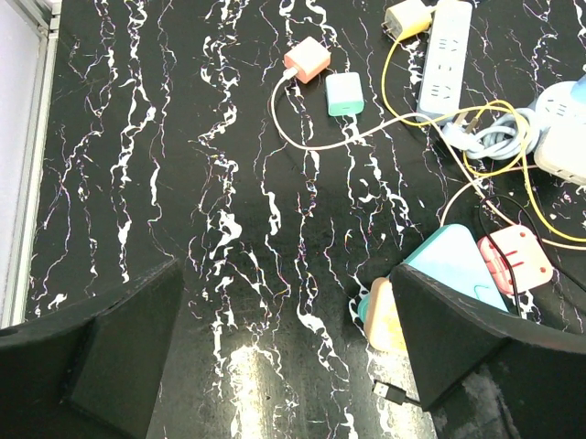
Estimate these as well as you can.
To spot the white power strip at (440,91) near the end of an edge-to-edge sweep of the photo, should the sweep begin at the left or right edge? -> Left
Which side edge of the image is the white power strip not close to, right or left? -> Left
